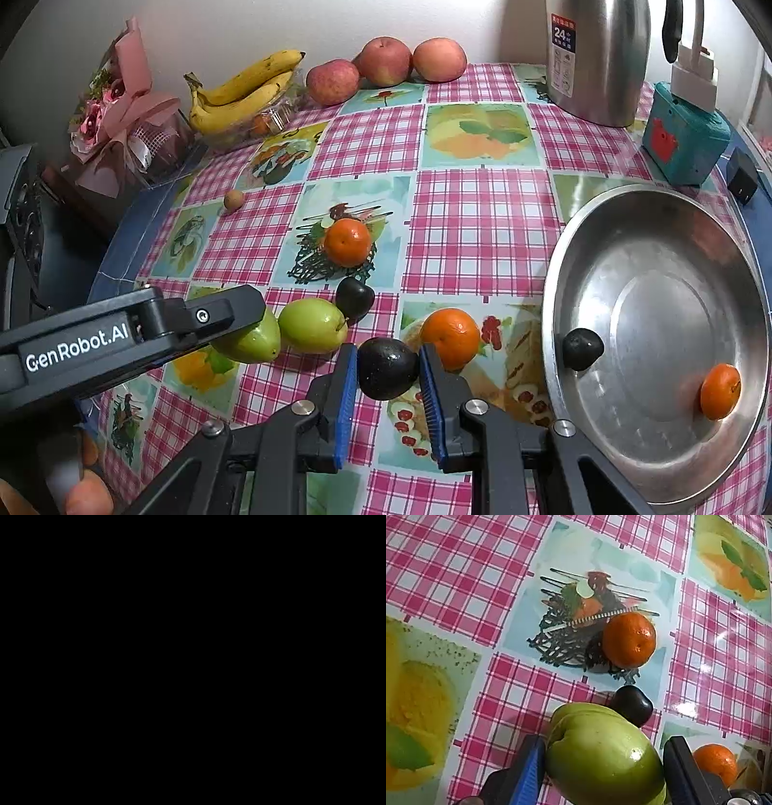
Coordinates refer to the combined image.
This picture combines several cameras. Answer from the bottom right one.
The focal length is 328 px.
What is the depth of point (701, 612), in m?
0.277
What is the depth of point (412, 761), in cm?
15.9
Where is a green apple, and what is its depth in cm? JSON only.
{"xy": [603, 771], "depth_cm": 10.6}
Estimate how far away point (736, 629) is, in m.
0.291
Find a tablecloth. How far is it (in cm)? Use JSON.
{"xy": [446, 558], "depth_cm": 20.4}
